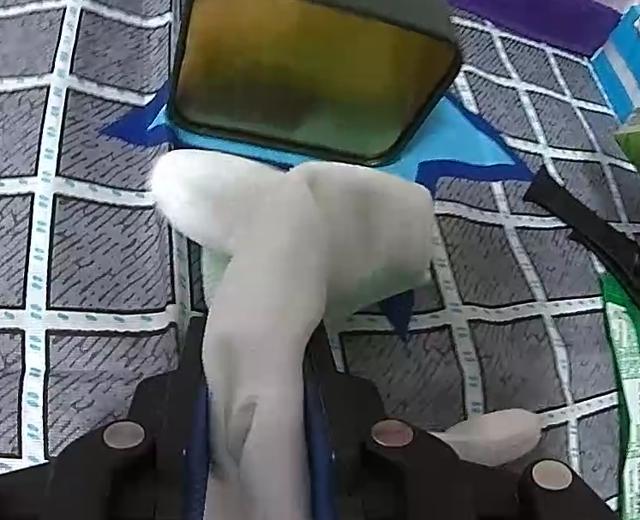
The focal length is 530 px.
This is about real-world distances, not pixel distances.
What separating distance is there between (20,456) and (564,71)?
314 mm

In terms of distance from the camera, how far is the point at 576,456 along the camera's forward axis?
15.9 centimetres

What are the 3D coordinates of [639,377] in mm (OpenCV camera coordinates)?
(128, 49, 178)

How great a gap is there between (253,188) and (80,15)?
0.370ft

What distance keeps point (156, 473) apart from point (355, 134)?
0.13 metres

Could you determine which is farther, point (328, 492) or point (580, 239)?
point (580, 239)

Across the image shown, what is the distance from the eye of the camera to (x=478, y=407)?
153mm

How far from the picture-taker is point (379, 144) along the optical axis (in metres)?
0.18

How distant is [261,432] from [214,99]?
4.18 inches

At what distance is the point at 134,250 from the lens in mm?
136

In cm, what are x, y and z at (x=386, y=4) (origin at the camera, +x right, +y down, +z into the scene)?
(2.0, -6.8, 13.1)

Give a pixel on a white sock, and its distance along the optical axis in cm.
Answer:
[306,223], 10.7 cm

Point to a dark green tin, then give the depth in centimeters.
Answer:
(313, 32), 13.2 centimeters

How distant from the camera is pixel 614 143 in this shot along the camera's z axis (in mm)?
259

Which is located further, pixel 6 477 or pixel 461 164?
pixel 461 164

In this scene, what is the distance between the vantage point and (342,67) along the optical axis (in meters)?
0.14

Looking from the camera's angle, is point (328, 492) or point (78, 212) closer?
point (328, 492)

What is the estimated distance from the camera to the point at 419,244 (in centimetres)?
13.5

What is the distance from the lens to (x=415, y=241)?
133 millimetres
